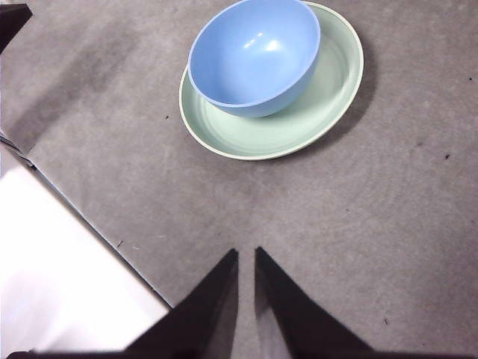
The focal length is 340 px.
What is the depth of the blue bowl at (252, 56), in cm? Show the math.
True span ≈ 13.1 cm
Edge pixels: (189, 58), (317, 58)
Span in pixels = 317 − 189 = 128 px
Distance from the camera = focal length × true span / span in pixels = 340 × 13.1 / 128 = 34.8 cm
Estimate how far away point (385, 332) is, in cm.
26.0
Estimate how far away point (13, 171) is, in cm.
45.9
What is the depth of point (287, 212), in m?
0.319
